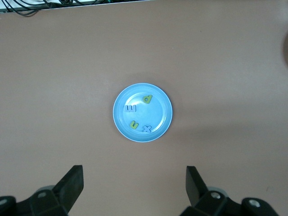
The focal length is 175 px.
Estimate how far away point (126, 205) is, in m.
0.63
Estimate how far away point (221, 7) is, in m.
0.59
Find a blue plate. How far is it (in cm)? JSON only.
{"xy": [159, 113], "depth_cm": 60.4}
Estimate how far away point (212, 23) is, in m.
0.59
